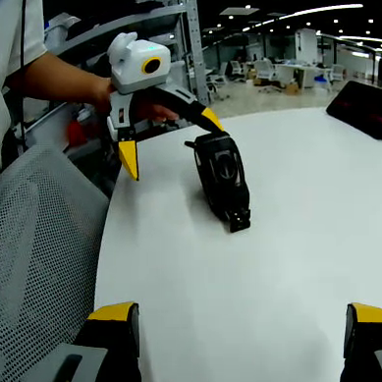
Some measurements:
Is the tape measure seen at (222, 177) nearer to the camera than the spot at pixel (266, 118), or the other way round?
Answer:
tape measure seen at (222, 177)
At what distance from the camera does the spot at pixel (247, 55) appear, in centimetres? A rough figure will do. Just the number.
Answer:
477
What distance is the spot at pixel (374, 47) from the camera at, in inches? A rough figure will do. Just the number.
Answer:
112
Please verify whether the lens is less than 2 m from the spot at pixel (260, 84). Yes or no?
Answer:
no
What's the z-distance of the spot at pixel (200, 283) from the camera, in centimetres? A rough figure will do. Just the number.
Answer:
18
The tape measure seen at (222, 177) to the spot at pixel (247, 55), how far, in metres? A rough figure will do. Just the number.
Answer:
6.08
